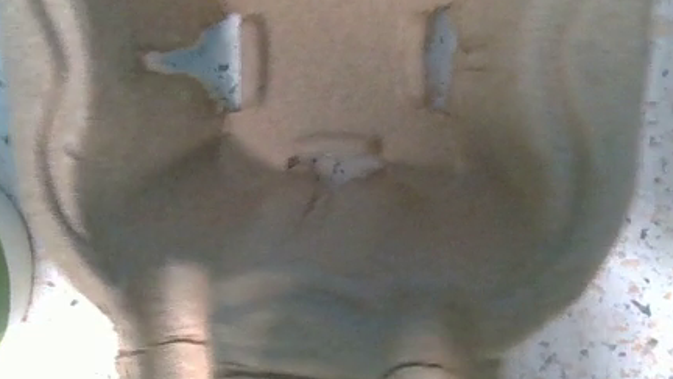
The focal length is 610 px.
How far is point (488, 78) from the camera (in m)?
0.11
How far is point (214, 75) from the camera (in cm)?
14.3
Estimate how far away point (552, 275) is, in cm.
9.7
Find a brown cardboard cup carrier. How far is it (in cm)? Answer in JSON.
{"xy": [335, 111], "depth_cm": 13.8}
